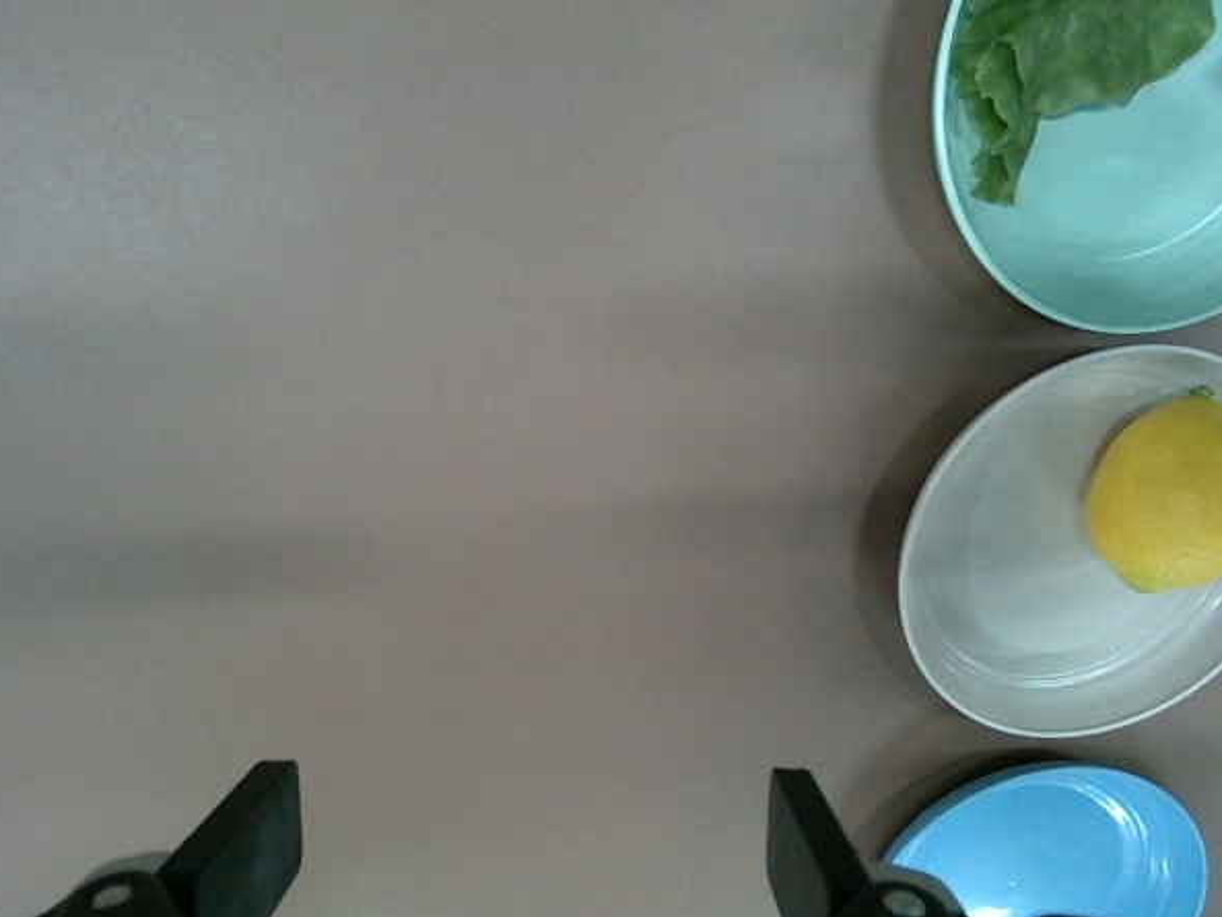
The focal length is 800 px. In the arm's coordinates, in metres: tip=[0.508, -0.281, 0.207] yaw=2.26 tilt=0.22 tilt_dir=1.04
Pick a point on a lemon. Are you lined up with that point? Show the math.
Lemon: pixel (1163, 495)
Spot straight below the gripper: (526, 507)
Gap right in the image ≈ 0.264 m
Gap up in the image ≈ 0.009 m
Image right, in the arm's axes = (cos(yaw), sin(yaw)) = (cos(2.26), sin(2.26)) = (-0.636, 0.772)
Image up, in the arm's axes = (-sin(yaw), cos(yaw)) = (-0.772, -0.636)
Move = gap right · image right + gap up · image up = 0.264 · (-0.636, 0.772) + 0.009 · (-0.772, -0.636) = (-0.175, 0.198) m
New position = tip + move = (0.508, -0.281) + (-0.175, 0.198) = (0.333, -0.083) m
Length of the move = √((-0.175)² + 0.198²) = 0.264 m
Lined up (within 0.02 m)? 0.264 ≥ 0.02, so no
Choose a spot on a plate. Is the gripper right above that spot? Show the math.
Plate: pixel (1025, 629)
Spot straight below the gripper: (526, 507)
Gap right in the image ≈ 0.250 m
Gap up in the image ≈ -0.077 m
Image right, in the arm's axes = (cos(yaw), sin(yaw)) = (cos(2.26), sin(2.26)) = (-0.636, 0.772)
Image up, in the arm's axes = (-sin(yaw), cos(yaw)) = (-0.772, -0.636)
Move = gap right · image right + gap up · image up = 0.250 · (-0.636, 0.772) + (-0.077) · (-0.772, -0.636) = (-0.100, 0.242) m
New position = tip + move = (0.508, -0.281) + (-0.100, 0.242) = (0.408, -0.039) m
Length of the move = √((-0.100)² + 0.242²) = 0.262 m
Lined up (within 0.02 m)? 0.262 ≥ 0.02, so no
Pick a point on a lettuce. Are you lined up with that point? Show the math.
Lettuce: pixel (1029, 60)
Spot straight below the gripper: (526, 507)
Gap right in the image ≈ 0.202 m
Gap up in the image ≈ 0.178 m
Image right, in the arm's axes = (cos(yaw), sin(yaw)) = (cos(2.26), sin(2.26)) = (-0.636, 0.772)
Image up, in the arm's axes = (-sin(yaw), cos(yaw)) = (-0.772, -0.636)
Move = gap right · image right + gap up · image up = 0.202 · (-0.636, 0.772) + 0.178 · (-0.772, -0.636) = (-0.266, 0.043) m
New position = tip + move = (0.508, -0.281) + (-0.266, 0.043) = (0.242, -0.238) m
Length of the move = √((-0.266)² + 0.043²) = 0.269 m
Lined up (within 0.02 m)? 0.269 ≥ 0.02, so no
